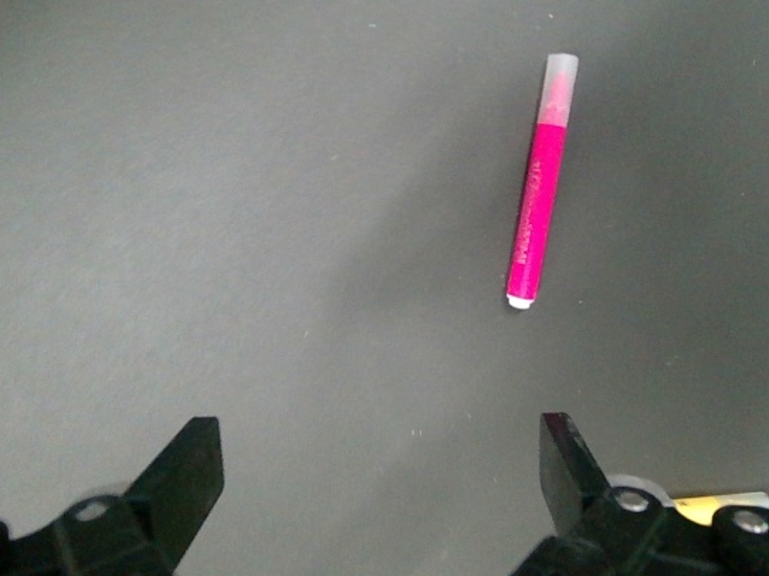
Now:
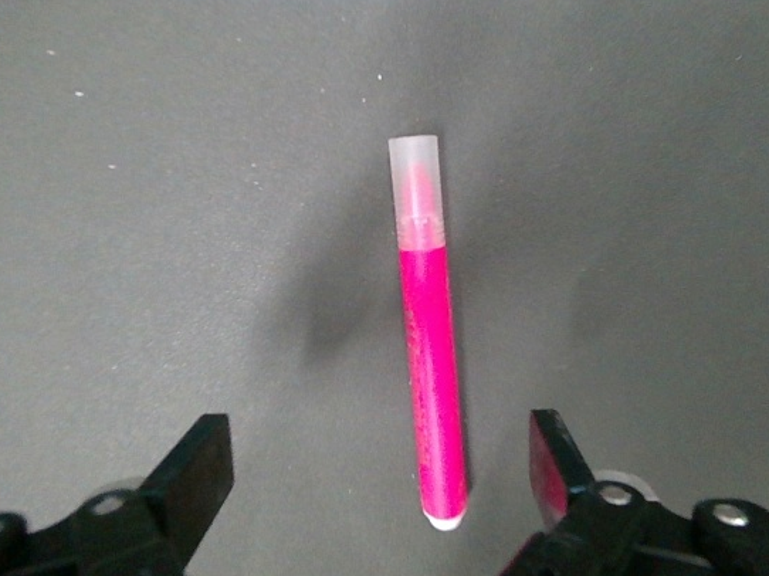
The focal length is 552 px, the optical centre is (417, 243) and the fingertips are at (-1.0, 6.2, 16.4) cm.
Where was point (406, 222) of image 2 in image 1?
[550, 106]
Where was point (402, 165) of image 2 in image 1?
[556, 70]
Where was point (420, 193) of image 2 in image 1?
[563, 90]
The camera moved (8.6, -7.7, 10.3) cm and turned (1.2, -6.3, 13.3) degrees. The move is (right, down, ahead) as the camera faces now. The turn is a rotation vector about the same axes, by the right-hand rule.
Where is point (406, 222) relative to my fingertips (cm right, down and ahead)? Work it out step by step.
Same point in image 1: (550, 106)
Lens distortion: small
Corrected for the turn = (550, 106) rotated by (-1.2, 6.3, -13.3) degrees = (580, 80)
Disparity in x = 580 - 406 = 174 px
Pixels from centre = 580 - 417 = 163 px
Depth = (focal length * move right - pixels from centre * move ahead) / disparity = (552 * 8.6 - 163 * 10.3) / 174 = (4747.2 - 1678.9) / 174 = 3068.3 / 174 = 17.6 cm
Right of the camera = (x - centre x) * depth / focal length = (406 - 417) * 17.6 / 552 = -0.4 cm
Down from the camera = (y - centre y) * depth / focal length = (222 - 243) * 17.6 / 552 = -0.7 cm
From the fingertips = (right, down, depth) - fingertips = (-0.4, -0.7, 17.6) - (-1.0, 6.2, 16.4) = (0.6, -6.9, 1.2) cm
Is that point where the fingertips would close? no
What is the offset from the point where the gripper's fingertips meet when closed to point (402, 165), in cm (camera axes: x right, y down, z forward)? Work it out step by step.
Same point in image 1: (556, 70)
Lens distortion: small
Corrected for the turn = (556, 70) rotated by (-1.2, 6.3, -13.3) degrees = (577, 43)
Disparity in x = 577 - 402 = 175 px
Pixels from centre = 577 - 417 = 160 px
Depth = (focal length * move right - pixels from centre * move ahead) / disparity = (552 * 8.6 - 160 * 10.3) / 175 = (4747.2 - 1648) / 175 = 3099.2 / 175 = 17.7 cm
Right of the camera = (x - centre x) * depth / focal length = (402 - 417) * 17.7 / 552 = -0.5 cm
Down from the camera = (y - centre y) * depth / focal length = (165 - 243) * 17.7 / 552 = -2.5 cm
From the fingertips = (right, down, depth) - fingertips = (-0.5, -2.5, 17.7) - (-1.0, 6.2, 16.4) = (0.5, -8.7, 1.3) cm
Is that point where the fingertips would close? no
